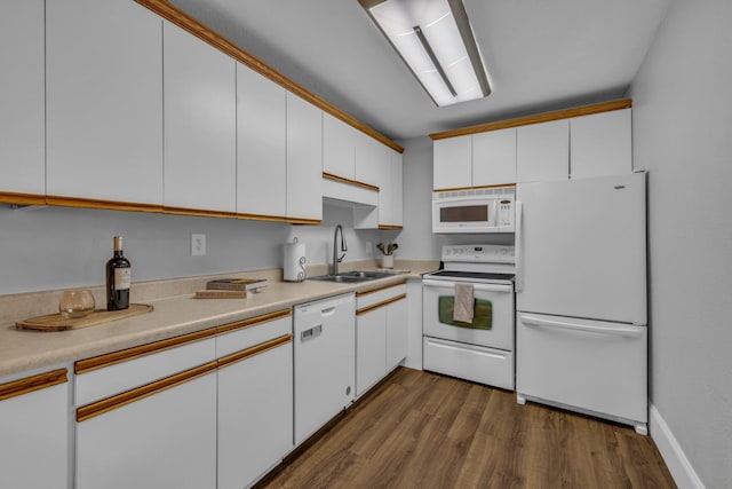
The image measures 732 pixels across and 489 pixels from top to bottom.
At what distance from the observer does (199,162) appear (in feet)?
5.12

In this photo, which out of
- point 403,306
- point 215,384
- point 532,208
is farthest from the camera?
point 403,306

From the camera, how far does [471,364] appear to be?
2705mm

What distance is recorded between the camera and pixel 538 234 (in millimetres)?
2357

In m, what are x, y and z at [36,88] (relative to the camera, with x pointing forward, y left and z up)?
(1.07, 1.09, 0.51)

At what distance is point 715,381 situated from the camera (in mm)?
1271

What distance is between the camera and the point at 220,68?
1.64 m

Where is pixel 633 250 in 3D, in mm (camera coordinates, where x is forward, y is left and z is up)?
(2072, -1716, -37)

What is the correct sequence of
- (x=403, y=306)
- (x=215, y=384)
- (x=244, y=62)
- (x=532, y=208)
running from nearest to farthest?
(x=215, y=384)
(x=244, y=62)
(x=532, y=208)
(x=403, y=306)

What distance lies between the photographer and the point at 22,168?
1047 mm

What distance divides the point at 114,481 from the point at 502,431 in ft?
6.61

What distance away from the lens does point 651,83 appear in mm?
1989

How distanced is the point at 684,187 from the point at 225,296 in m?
2.33

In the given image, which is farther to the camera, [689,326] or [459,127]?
[459,127]

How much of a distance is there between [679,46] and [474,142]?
1544 millimetres

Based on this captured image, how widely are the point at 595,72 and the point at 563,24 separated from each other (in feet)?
2.40

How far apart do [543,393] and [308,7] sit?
2870 millimetres

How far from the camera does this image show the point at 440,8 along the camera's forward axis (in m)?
1.49

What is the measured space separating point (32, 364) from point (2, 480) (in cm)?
27

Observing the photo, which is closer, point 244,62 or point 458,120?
point 244,62

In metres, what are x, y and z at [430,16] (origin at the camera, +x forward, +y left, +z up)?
(1.55, -0.31, 1.10)

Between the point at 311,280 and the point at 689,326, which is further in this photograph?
the point at 311,280

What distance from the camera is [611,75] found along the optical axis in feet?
7.65
